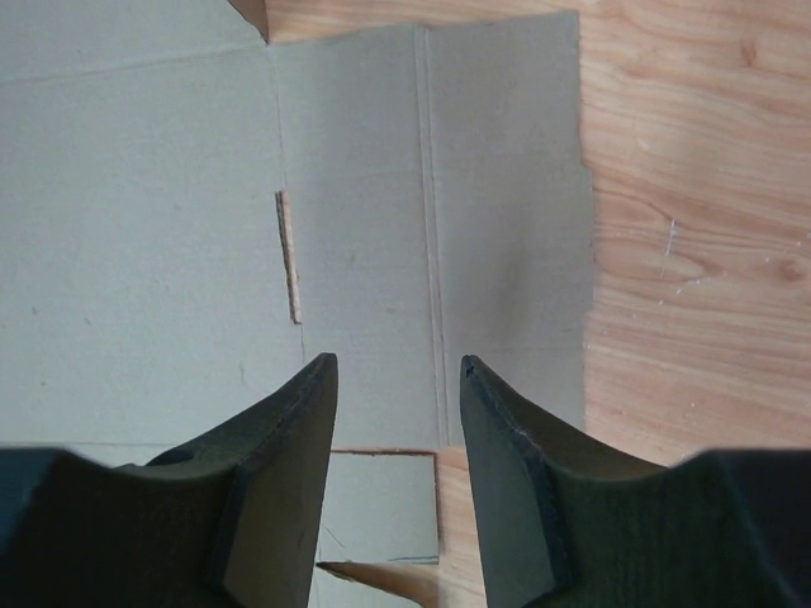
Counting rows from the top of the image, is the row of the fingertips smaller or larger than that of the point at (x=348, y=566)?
The row number is smaller for the fingertips.
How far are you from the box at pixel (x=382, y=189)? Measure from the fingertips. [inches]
Something like 3.6 in.
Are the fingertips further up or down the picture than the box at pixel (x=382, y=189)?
The fingertips are further down in the picture.
